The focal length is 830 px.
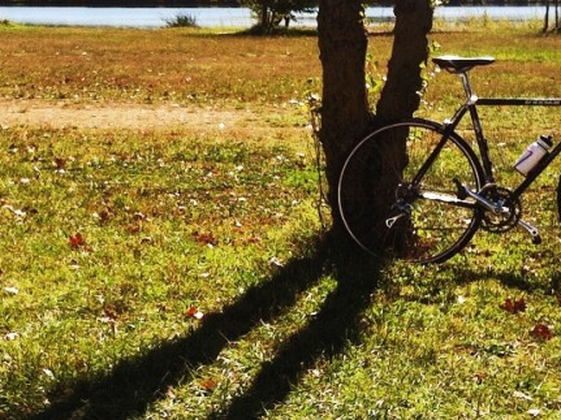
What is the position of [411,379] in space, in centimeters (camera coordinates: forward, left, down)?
(433, -66, 85)

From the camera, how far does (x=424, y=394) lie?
416 cm

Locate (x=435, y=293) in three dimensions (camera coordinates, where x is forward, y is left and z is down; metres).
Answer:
(5.55, -1.00, 0.54)

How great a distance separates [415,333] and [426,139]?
66.5 inches

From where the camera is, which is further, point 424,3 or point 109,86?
point 109,86

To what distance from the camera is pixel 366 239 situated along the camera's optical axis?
6236mm

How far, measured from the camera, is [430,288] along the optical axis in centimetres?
563

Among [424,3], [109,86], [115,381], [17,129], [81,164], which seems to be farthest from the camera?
[109,86]

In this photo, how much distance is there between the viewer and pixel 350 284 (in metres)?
5.60

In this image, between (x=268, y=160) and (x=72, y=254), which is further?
(x=268, y=160)

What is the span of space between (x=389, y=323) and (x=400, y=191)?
1.30 meters

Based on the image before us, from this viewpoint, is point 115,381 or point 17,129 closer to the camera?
point 115,381

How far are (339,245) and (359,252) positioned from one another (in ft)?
0.60

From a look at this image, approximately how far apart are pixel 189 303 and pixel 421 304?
4.76 ft

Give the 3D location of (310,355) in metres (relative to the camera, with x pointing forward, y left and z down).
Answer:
(4.55, -0.16, 0.78)

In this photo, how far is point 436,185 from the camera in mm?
6258

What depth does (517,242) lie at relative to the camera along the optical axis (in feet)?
22.0

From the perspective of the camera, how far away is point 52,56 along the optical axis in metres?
24.5

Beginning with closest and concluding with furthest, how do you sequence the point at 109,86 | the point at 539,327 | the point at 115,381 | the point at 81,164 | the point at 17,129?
the point at 115,381 → the point at 539,327 → the point at 81,164 → the point at 17,129 → the point at 109,86

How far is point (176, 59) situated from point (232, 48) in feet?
19.2

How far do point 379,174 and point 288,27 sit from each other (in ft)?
135

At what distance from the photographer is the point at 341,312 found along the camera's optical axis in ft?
16.8

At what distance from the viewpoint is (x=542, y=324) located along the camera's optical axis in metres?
5.01
